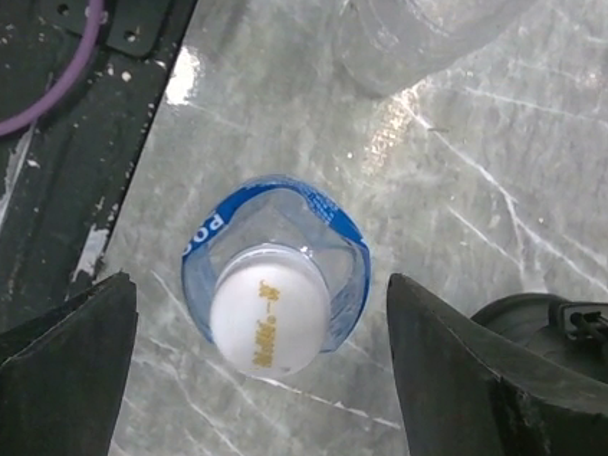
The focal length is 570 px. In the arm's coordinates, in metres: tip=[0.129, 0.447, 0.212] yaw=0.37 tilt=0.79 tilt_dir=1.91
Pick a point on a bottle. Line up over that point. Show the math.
Bottle: at (276, 262)
Where the gripper would land: (259, 285)
Error right in the image ≈ 0.004 m
Error up in the image ≈ 0.008 m
Image right, in the arm's axes = (cos(yaw), sin(yaw)) = (cos(0.37), sin(0.37)) = (0.932, 0.362)
Image up, in the arm's axes = (-sin(yaw), cos(yaw)) = (-0.362, 0.932)
Move = error right × image right + error up × image up = 0.004 × (0.932, 0.362) + 0.008 × (-0.362, 0.932) = (0.001, 0.009) m
Goal = tip + move = (0.129, 0.447) + (0.001, 0.009) = (0.130, 0.456) m
Length of the move = √(0.001² + 0.009²) = 0.009 m
Already lined up (within 0.02 m)? 0.009 < 0.02, so yes
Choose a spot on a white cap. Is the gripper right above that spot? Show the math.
White cap: at (270, 305)
Where the gripper would land: (259, 285)
Error right in the image ≈ 0.002 m
Error up in the image ≈ -0.002 m
Image right, in the arm's axes = (cos(yaw), sin(yaw)) = (cos(0.37), sin(0.37)) = (0.932, 0.362)
Image up, in the arm's axes = (-sin(yaw), cos(yaw)) = (-0.362, 0.932)
Move = error right × image right + error up × image up = 0.002 × (0.932, 0.362) + (-0.002) × (-0.362, 0.932) = (0.003, -0.001) m
Goal = tip + move = (0.129, 0.447) + (0.003, -0.001) = (0.132, 0.446) m
Length of the move = √(0.003² + (-0.001)²) = 0.003 m
Lined up (within 0.02 m)? 0.003 < 0.02, so yes
